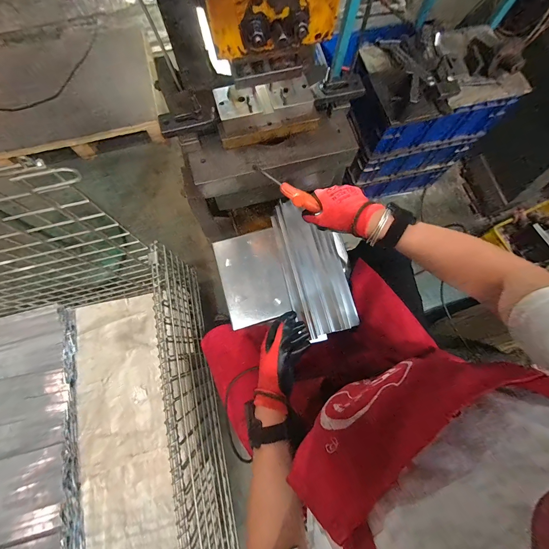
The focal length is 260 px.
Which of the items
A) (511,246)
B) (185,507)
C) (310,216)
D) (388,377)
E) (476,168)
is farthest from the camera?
(476,168)

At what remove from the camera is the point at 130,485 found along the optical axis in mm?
841

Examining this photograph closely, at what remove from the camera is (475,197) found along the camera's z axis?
4.263ft

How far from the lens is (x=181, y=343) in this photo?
2.453 ft

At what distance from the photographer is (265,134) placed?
1.776ft

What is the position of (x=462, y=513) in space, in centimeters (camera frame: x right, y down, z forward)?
(12.7, 16.1, 17.6)

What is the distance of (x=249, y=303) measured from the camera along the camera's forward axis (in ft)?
2.141

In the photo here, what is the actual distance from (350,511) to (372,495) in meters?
0.021

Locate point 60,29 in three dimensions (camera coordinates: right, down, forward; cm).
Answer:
(-101.8, -116.5, 124.4)

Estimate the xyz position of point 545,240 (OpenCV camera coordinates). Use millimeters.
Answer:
(1081, -134, 1044)

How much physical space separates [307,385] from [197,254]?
35.63 inches

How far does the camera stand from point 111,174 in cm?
128.8

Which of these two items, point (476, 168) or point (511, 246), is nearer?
point (511, 246)

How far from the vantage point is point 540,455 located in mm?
178

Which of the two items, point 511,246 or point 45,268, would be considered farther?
point 511,246

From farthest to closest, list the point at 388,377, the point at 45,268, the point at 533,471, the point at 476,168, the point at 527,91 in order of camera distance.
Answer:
the point at 476,168 → the point at 527,91 → the point at 45,268 → the point at 388,377 → the point at 533,471

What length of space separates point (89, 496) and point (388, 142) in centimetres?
154.0

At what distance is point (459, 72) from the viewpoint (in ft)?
2.721

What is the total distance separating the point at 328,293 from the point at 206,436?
21.80 inches

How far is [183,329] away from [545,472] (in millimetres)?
775

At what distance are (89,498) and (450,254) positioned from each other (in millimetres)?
1220

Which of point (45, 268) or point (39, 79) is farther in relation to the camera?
point (39, 79)

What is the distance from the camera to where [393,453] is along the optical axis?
0.229m
